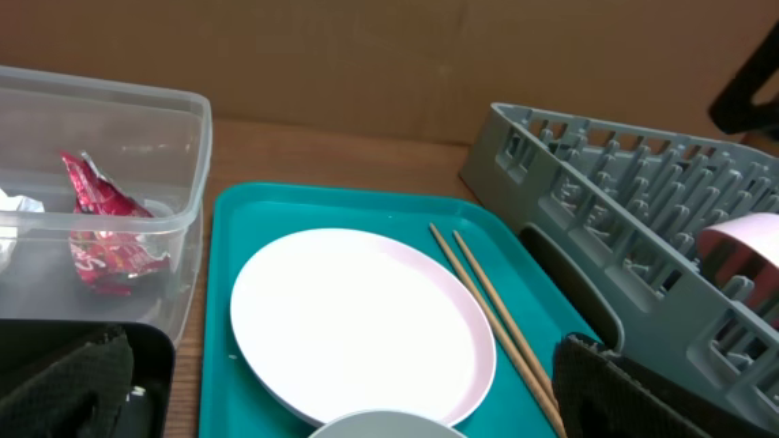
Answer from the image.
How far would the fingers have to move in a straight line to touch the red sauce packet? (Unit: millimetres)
172 mm.
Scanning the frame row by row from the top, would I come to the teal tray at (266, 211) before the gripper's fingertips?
Yes.
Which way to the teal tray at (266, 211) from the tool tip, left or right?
Left.
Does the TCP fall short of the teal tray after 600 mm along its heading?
No.
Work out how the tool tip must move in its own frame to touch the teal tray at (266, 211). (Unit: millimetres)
Left 75 mm / down 129 mm / forward 302 mm.
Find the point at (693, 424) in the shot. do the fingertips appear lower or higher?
Higher.
